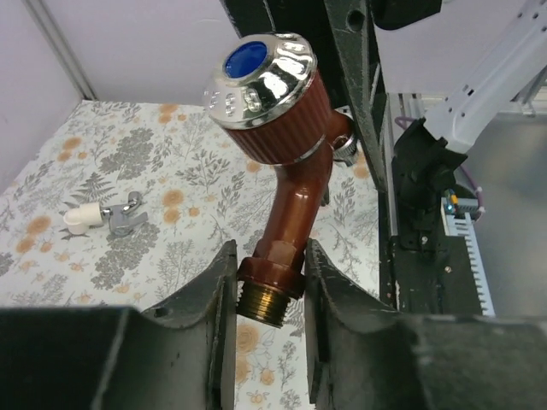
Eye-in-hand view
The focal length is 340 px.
(1) Find the real distance, not the image one, between the white-silver faucet located at (126, 213) and the point at (112, 175). (Unit: inches)
Solution: 4.8 inches
(2) Camera-to-point at (283, 249) range? (Unit: inches)
Solution: 5.0 inches
(3) Please tell me whether the point at (112, 175) or the point at (72, 257) is farther from the camera.
Solution: The point at (112, 175)
(4) Out of the point at (286, 289) and the point at (115, 240), which one is the farther away?
Solution: The point at (115, 240)
(5) In this picture, how far from the camera is the white-silver faucet located at (126, 213)? (Unit: inches)
Solution: 22.8 inches
